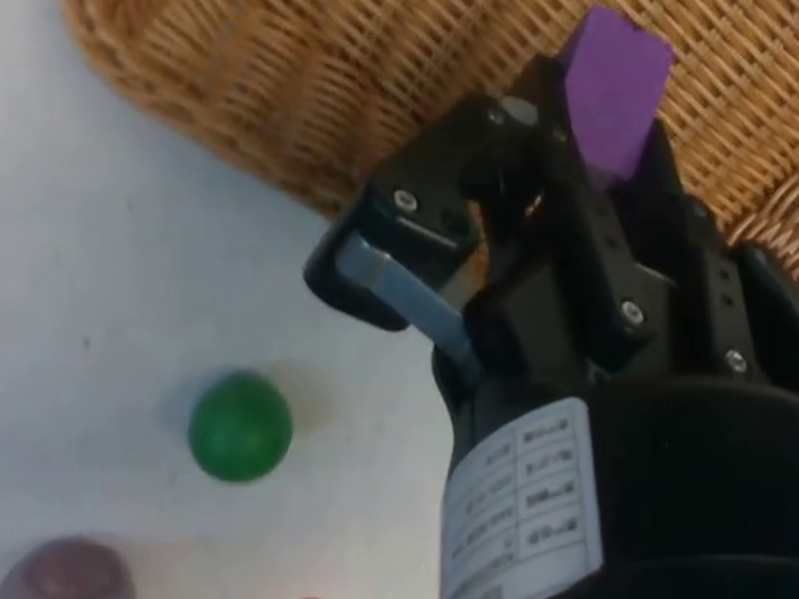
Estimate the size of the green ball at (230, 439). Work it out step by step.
True size ≈ 4.5 cm
Opposite edges: (202, 468), (279, 391)
Size in the image = sqrt((279 - 202)^2 + (468 - 391)^2) = 109 px
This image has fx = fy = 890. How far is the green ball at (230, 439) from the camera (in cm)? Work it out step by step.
Distance from the camera = focal length * true size / size in the image = 890 * 4.5 / 109 = 36.7 cm
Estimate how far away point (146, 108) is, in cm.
27.1
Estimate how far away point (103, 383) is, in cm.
39.4
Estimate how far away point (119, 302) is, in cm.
37.3
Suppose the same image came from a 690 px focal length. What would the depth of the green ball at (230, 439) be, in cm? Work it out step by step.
Distance from the camera = focal length * true size / size in the image = 690 * 4.5 / 109 = 28.5 cm
